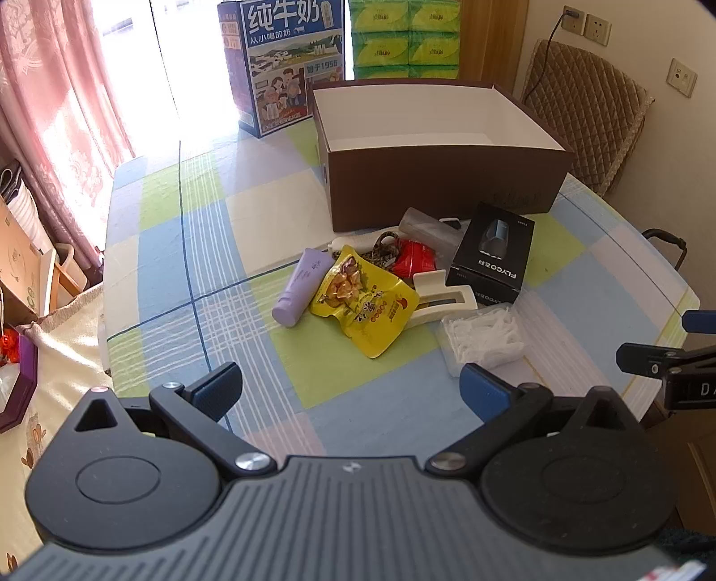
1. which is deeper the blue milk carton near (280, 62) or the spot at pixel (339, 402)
the blue milk carton near (280, 62)
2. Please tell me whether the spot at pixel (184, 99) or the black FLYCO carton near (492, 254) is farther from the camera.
the spot at pixel (184, 99)
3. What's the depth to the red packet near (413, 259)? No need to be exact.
around 36 cm
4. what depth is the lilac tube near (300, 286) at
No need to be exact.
around 35 cm
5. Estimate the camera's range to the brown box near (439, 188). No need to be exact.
around 39 cm
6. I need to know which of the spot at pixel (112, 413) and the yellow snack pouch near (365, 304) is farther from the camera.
the yellow snack pouch near (365, 304)
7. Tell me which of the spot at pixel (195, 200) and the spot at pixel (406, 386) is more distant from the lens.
the spot at pixel (195, 200)
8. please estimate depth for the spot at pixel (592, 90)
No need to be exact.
around 66 cm
